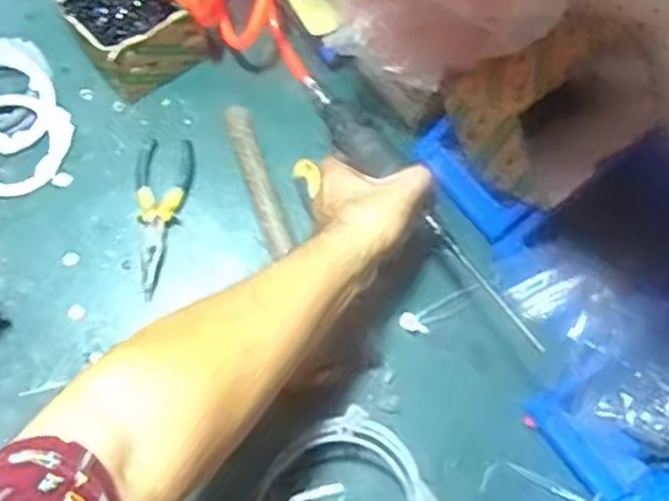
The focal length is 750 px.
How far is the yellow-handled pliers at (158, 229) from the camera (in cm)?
72.2
